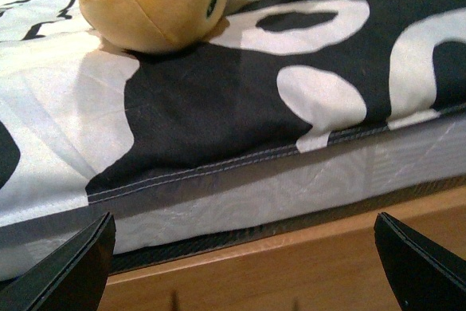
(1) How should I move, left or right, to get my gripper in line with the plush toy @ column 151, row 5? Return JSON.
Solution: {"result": "left"}
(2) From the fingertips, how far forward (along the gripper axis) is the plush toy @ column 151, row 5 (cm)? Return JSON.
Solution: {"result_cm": 11.3}
